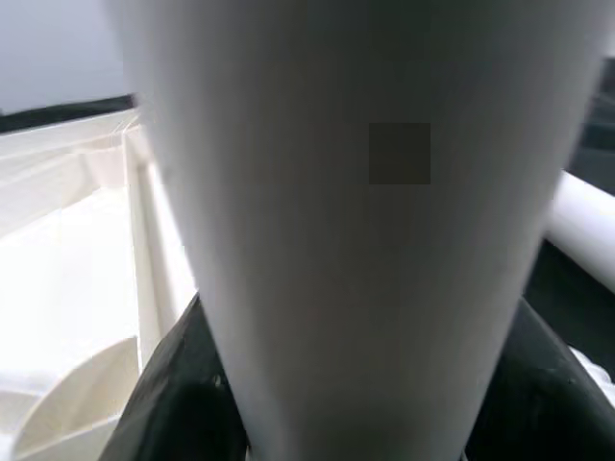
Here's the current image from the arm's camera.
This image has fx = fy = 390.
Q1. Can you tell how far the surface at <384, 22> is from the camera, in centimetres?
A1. 3.8 centimetres

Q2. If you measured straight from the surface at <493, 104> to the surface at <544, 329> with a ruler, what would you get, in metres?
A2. 0.043 metres

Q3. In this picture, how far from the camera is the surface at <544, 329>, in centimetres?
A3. 6.5 centimetres

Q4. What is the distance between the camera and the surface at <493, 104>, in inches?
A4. 1.7 inches

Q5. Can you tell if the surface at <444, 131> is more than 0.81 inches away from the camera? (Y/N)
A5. Y

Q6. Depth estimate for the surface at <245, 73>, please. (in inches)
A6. 1.7 inches

